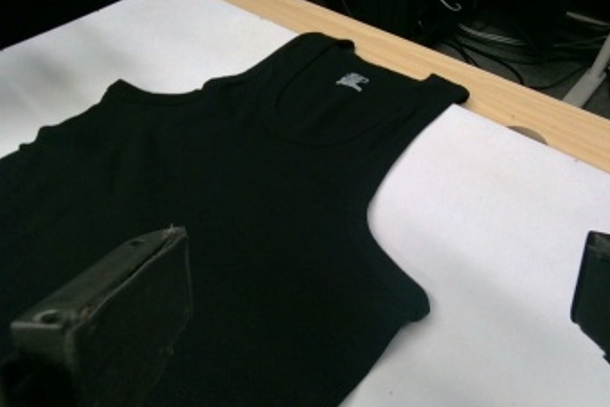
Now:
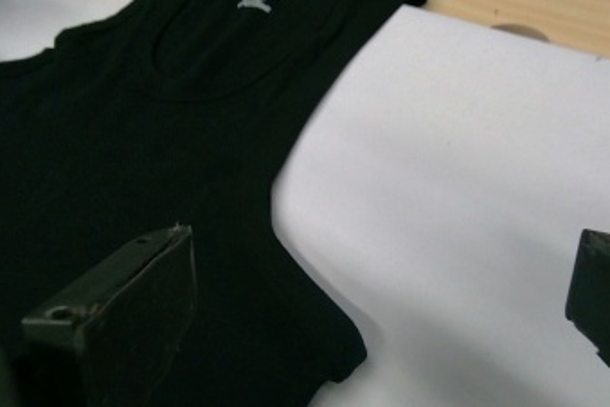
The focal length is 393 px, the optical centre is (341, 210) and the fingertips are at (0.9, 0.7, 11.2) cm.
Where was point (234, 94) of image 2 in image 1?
[338, 144]
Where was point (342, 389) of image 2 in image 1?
[416, 327]
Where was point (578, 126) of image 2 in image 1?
[561, 199]
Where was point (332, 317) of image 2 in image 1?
[409, 284]
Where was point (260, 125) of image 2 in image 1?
[357, 167]
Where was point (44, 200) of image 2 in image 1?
[203, 195]
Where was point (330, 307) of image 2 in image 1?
[406, 278]
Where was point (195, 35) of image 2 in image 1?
[306, 98]
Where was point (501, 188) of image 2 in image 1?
[513, 228]
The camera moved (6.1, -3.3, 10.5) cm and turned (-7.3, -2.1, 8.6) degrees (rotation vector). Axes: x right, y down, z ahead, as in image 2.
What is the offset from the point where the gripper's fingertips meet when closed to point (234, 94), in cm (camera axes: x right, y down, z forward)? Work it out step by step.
Match in image 1: (338, 144)
Lens distortion: small
Without the rotation = (338, 144) rotated by (7.3, 2.1, -8.6) degrees = (339, 91)
Shift in x = 339 - 234 = 105 px
Pixels from centre = 339 - 341 = -2 px
Depth = (focal length * move right - pixels from centre * move ahead) / shift = (393 * 6.1 - (-2) * 10.5) / 105 = (2397.3 - (-21)) / 105 = 2418.3 / 105 = 23.0 cm
Right of the camera = (x - centre x) * depth / focal length = (234 - 341) * 23.0 / 393 = -6.3 cm
Down from the camera = (y - centre y) * depth / focal length = (94 - 210) * 23.0 / 393 = -6.8 cm
From the fingertips = (right, down, depth) - fingertips = (-6.3, -6.8, 23.0) - (0.9, 0.7, 11.2) = (-7.2, -7.5, 11.8) cm
Between the fingers? no
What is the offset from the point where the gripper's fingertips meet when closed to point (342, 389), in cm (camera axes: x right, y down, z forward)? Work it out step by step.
Match in image 1: (416, 327)
Lens distortion: small
Without the rotation = (416, 327) rotated by (7.3, 2.1, -8.6) degrees = (441, 262)
Shift in y = 262 - 389 = -127 px
Pixels from centre = 262 - 210 = 52 px
Depth = (focal length * move down - pixels from centre * move ahead) / shift = (393 * (-3.3) - 52 * 10.5) / (-127) = (-1296.9 - 546) / (-127) = -1842.9 / (-127) = 14.5 cm
Right of the camera = (x - centre x) * depth / focal length = (342 - 341) * 14.5 / 393 = 0.0 cm
Down from the camera = (y - centre y) * depth / focal length = (389 - 210) * 14.5 / 393 = 6.6 cm
From the fingertips = (right, down, depth) - fingertips = (0.0, 6.6, 14.5) - (0.9, 0.7, 11.2) = (-0.9, 5.9, 3.3) cm
Between the fingers? no
